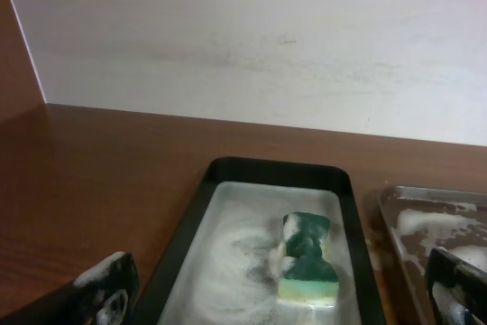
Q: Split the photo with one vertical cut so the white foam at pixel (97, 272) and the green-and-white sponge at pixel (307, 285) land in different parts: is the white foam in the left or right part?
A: Left
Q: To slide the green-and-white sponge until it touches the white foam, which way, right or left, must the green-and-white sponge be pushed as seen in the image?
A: Left
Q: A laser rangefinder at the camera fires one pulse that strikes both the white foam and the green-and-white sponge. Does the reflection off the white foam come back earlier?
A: Yes
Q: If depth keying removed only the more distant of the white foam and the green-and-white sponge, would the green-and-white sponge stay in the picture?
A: No
